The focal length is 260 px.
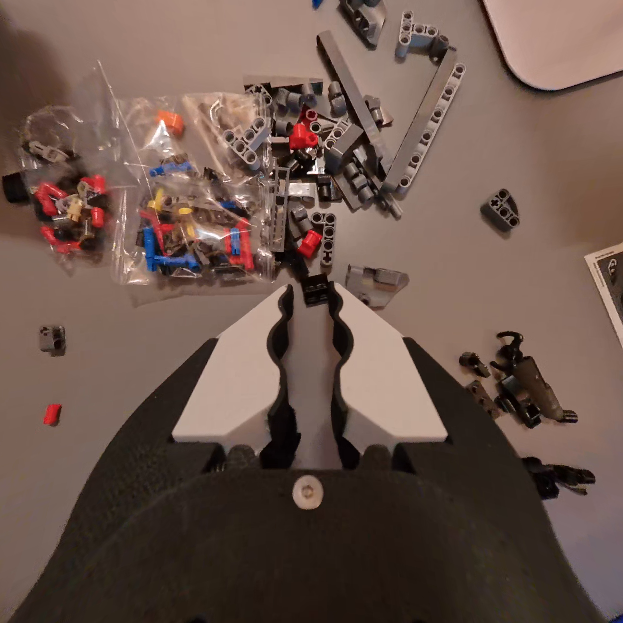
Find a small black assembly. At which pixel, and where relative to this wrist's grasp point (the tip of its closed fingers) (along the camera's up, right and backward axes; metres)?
(526, 387), offset (-0.059, 0.124, 0.000)

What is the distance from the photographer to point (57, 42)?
0.536 ft

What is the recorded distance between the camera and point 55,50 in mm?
163

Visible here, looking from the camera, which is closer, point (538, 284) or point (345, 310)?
point (345, 310)

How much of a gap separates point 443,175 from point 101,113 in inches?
8.56

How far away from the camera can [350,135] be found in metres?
0.156

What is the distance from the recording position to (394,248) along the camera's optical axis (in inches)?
6.41

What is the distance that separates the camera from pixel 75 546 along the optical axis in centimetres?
4.5

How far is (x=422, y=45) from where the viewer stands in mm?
168

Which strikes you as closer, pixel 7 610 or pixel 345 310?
pixel 345 310

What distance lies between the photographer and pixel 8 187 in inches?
6.04

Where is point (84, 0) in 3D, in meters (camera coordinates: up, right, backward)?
(0.197, -0.143, -0.165)

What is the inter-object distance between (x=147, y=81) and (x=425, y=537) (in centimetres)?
25.0

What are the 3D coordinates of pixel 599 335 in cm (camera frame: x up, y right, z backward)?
(-1.5, 17.9, -16.2)

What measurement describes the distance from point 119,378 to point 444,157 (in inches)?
9.49

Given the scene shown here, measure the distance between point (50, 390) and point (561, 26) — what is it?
0.389m

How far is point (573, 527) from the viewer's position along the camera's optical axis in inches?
6.08

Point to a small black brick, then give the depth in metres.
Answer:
(316,290), 0.157 metres
